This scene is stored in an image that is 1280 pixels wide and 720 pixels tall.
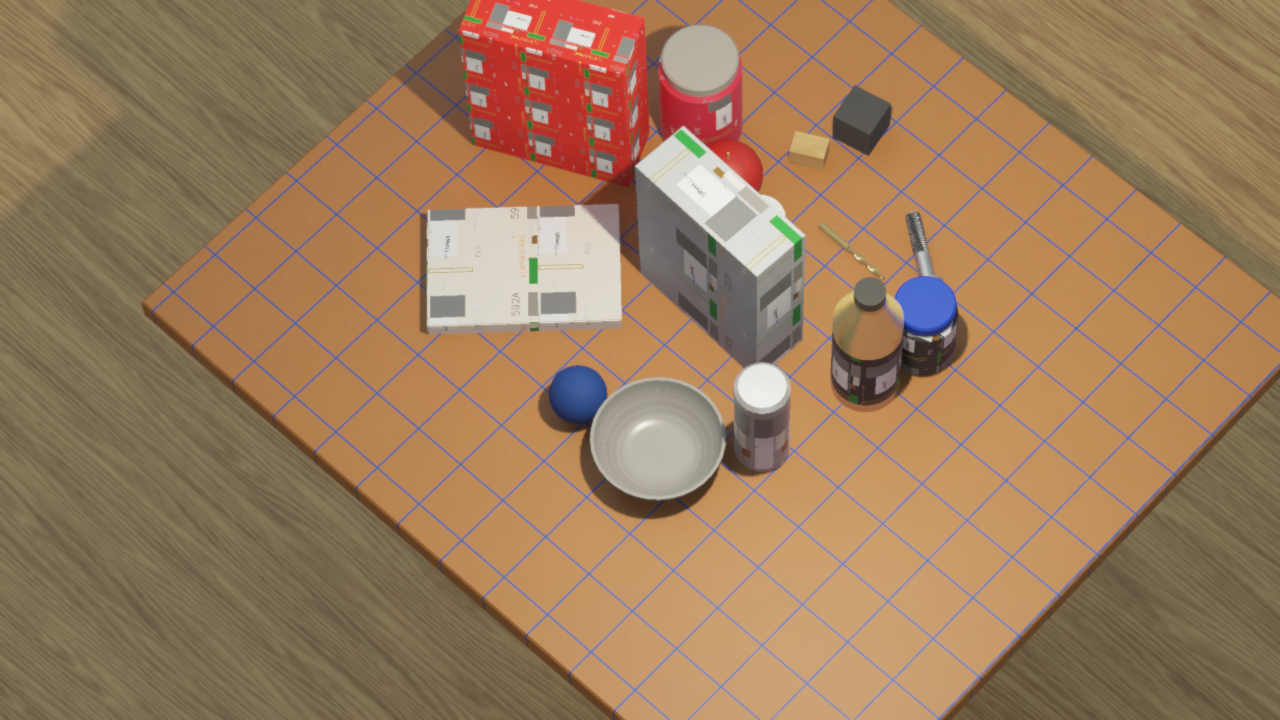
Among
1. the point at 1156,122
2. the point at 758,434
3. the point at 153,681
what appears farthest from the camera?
the point at 1156,122

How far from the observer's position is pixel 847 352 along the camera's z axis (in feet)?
12.16

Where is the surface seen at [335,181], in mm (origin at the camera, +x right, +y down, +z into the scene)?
(-304, -178, 3937)

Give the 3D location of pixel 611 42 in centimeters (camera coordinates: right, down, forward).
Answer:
(-2.7, -30.2, 374.7)

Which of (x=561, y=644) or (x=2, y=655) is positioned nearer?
(x=561, y=644)

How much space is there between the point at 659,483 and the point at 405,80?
522mm

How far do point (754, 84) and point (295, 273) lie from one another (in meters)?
0.50

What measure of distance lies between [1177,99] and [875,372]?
122.5 centimetres

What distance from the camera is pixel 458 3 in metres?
4.92

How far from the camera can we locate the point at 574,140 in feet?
12.71

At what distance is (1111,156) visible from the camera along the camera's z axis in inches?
188.74

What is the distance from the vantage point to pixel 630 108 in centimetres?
381.7

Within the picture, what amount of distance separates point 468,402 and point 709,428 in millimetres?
238

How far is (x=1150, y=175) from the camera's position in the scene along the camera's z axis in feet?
15.68

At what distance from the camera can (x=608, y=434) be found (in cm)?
378.4

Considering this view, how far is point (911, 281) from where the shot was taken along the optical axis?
3.76 meters

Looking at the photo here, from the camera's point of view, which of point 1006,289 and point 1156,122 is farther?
point 1156,122
